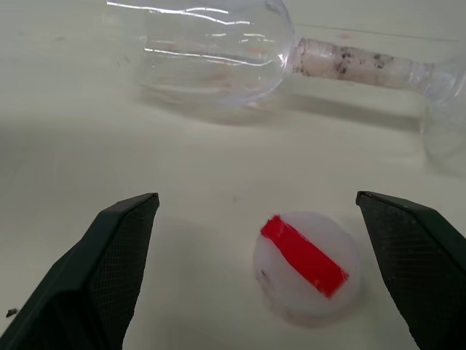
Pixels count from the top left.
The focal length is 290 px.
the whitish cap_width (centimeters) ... 4
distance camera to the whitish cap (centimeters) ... 10
